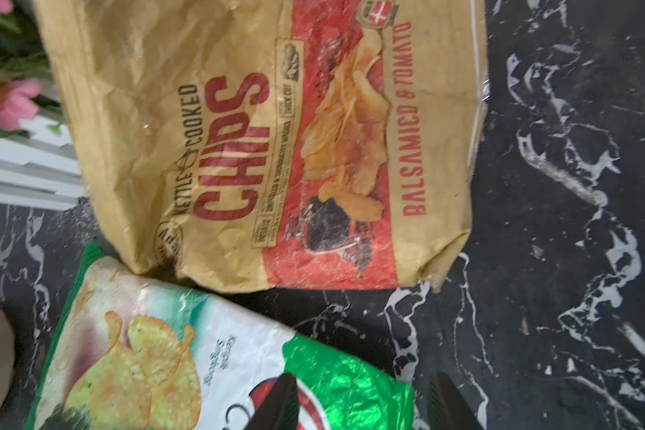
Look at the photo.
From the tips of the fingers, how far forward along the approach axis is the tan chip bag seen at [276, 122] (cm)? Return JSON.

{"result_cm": 19.6}

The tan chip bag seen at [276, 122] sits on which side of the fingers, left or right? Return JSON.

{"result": "left"}

